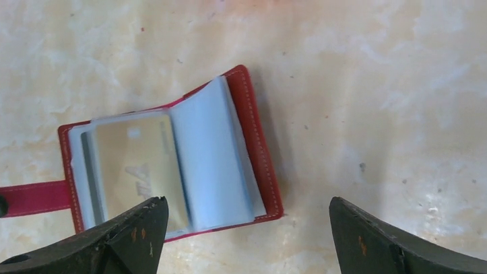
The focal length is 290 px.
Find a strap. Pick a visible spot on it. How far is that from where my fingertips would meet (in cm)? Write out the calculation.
Where the fingertips would meet: at (246, 203), depth: about 14.9 cm
Strap: at (38, 198), depth: about 19.3 cm
Forward = object depth - fingertip depth = 19.3 - 14.9 = 4.4 cm
Right of the fingertips: about -14.0 cm
Down from the fingertips: about 0.3 cm
Distance = sqrt(forward^2 + right^2 + down^2) = sqrt(4.4^2 + (-14.0)^2 + 0.3^2) = 14.7 cm
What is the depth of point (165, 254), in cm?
23.0
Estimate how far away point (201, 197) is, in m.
0.204
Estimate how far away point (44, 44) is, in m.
0.278
